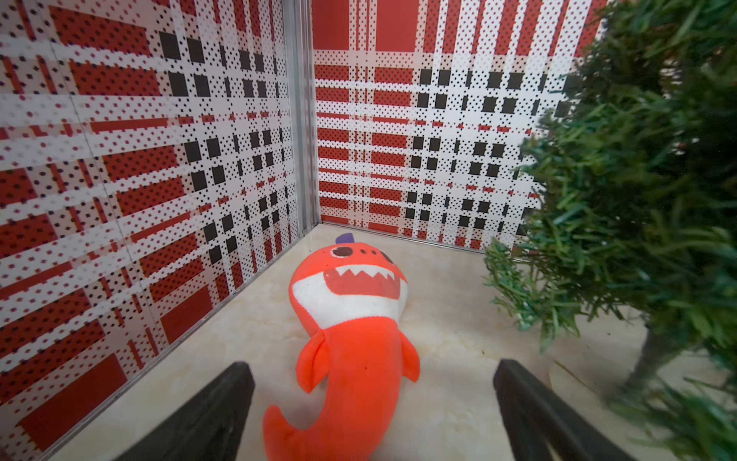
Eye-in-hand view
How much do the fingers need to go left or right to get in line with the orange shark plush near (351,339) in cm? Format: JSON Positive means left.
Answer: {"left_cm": 1.7}
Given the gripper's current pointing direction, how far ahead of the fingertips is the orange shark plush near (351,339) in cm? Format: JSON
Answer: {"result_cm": 9.0}
